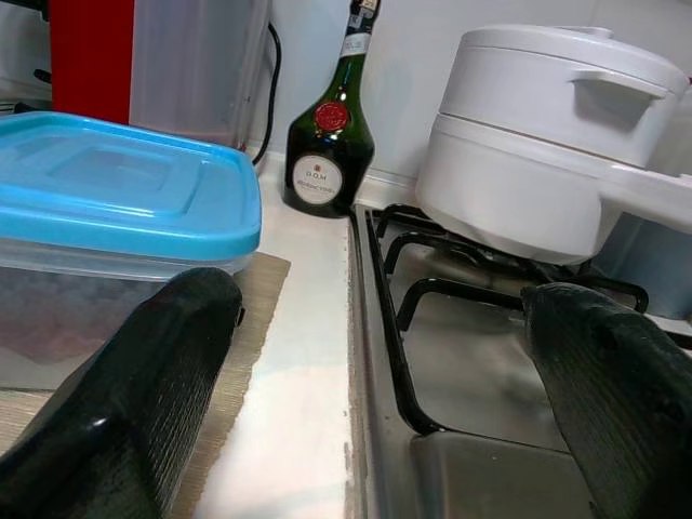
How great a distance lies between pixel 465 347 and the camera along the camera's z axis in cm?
28.8

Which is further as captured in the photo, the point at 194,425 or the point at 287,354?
the point at 287,354

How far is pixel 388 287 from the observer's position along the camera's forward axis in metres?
0.347

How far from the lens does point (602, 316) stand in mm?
74

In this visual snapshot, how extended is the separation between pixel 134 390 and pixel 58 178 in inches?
6.35

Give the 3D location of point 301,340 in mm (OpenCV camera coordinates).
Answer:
(-28, 50, 260)

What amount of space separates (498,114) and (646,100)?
0.103 m

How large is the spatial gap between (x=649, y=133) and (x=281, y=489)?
0.362m

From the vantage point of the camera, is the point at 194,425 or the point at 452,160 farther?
the point at 452,160

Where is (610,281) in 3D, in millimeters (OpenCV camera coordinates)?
(241, 24, 401)

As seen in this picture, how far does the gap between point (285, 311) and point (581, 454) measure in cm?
22.5

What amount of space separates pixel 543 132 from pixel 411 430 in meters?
0.263

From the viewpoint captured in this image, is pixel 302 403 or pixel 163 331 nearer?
pixel 163 331

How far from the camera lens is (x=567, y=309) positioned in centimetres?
8.4

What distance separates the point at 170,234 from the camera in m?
0.145

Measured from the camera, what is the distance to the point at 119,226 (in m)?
0.139

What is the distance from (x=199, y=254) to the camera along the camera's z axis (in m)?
0.150

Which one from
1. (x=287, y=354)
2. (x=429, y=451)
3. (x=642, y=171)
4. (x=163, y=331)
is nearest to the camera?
(x=163, y=331)

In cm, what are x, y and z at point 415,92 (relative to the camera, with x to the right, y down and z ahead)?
(8.6, -20.5, 55.3)

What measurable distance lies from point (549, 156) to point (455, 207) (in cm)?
8.6

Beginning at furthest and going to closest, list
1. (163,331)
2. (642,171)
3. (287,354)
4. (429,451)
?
1. (642,171)
2. (287,354)
3. (429,451)
4. (163,331)

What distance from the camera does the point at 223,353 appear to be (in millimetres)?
93

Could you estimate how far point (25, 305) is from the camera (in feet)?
0.506
